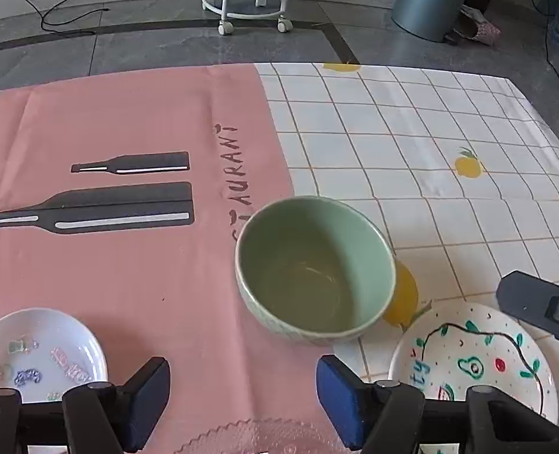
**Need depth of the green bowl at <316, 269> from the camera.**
298 mm

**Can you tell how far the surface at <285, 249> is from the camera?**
286 mm

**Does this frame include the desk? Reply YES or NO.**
YES

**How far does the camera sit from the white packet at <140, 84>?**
Can't see any white packet

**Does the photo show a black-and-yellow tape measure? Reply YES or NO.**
NO

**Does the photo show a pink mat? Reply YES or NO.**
YES

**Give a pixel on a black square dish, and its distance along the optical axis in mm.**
No black square dish in this image

